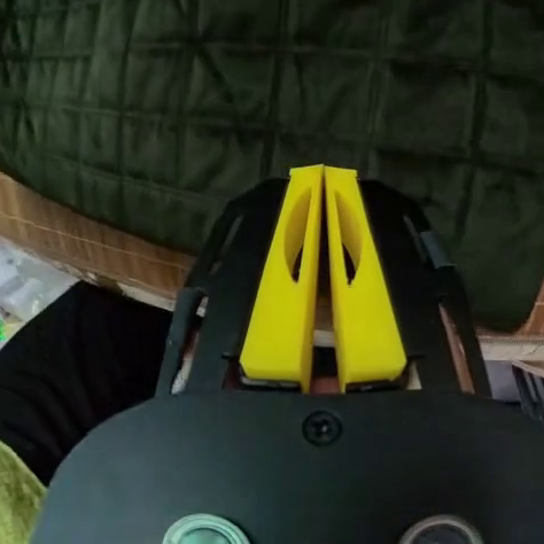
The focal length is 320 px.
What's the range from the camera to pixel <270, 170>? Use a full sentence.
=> Pixel <270, 170> is at a depth of 21.7 cm.
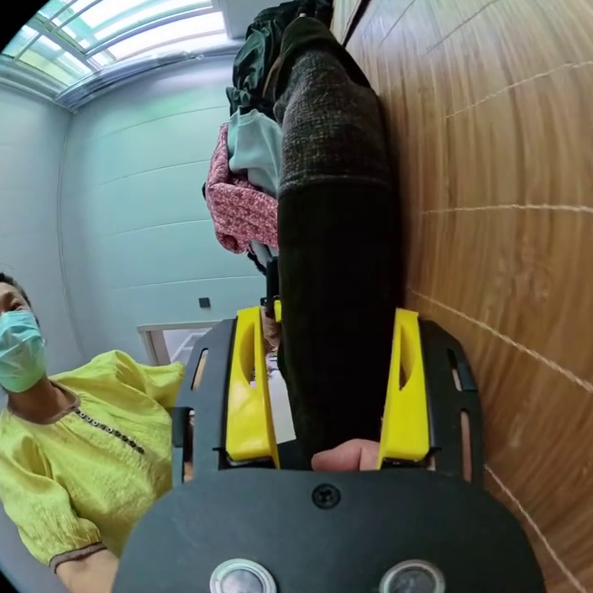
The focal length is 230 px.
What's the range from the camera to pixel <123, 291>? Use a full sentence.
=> Pixel <123, 291> is at a depth of 209.8 cm.
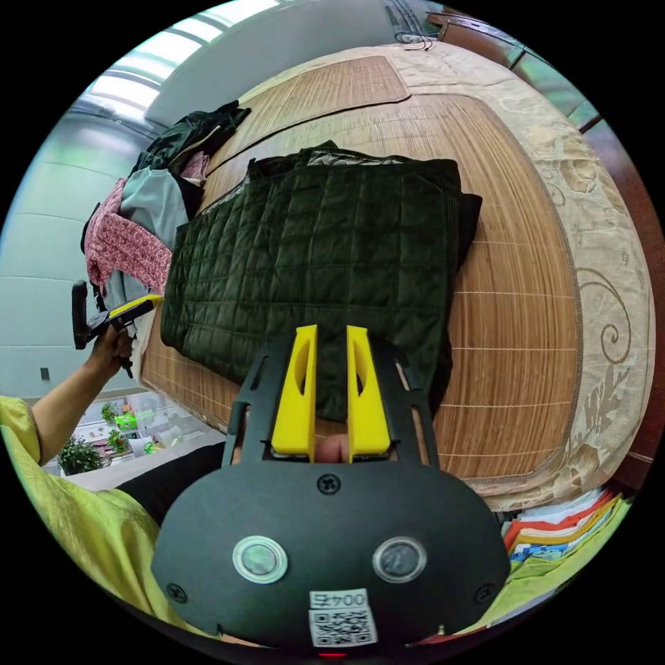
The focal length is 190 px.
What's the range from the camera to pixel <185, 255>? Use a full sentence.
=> Pixel <185, 255> is at a depth of 32.9 cm.
